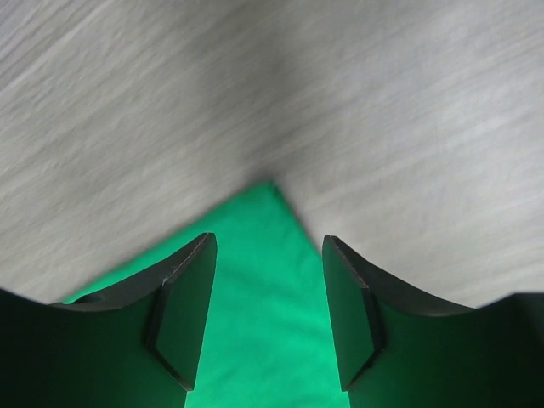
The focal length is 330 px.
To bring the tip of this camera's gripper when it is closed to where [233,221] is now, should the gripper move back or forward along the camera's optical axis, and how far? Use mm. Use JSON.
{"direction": "forward", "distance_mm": 36}

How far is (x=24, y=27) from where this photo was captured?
0.502 feet

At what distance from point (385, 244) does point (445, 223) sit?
3.2 cm

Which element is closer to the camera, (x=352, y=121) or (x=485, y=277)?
(x=352, y=121)

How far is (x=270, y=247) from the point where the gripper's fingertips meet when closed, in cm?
4.1

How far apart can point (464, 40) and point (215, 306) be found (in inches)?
7.61

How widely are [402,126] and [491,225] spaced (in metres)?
0.073

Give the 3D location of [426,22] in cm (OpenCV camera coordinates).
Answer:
(6.3, -7.5, 13.7)

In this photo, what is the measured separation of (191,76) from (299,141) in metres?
0.059

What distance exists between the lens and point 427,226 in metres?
0.175

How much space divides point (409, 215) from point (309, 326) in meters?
0.095

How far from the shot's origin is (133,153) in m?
0.174

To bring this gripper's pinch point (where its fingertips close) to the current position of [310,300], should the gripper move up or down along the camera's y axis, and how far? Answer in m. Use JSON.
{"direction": "down", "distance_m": 0.041}

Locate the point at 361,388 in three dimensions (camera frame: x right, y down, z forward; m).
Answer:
(0.023, 0.048, 0.085)

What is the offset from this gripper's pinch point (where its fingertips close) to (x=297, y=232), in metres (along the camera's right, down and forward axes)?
(0.016, -0.002, 0.035)

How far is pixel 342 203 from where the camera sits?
17.4 cm

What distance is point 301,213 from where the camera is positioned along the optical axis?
0.179m

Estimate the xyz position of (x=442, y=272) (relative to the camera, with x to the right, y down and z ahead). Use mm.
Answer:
(95, 39, 186)

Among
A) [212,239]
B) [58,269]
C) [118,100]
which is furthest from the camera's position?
[58,269]

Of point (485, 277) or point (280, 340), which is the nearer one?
point (485, 277)

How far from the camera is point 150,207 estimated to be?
187 mm

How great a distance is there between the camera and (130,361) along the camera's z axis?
2.49 inches

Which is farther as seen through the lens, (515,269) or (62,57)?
(515,269)

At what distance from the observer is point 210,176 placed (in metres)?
0.175

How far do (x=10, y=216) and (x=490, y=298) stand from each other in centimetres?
29.0

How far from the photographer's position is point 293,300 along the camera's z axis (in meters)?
0.205

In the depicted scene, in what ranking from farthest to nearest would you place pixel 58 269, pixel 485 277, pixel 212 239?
pixel 58 269
pixel 485 277
pixel 212 239
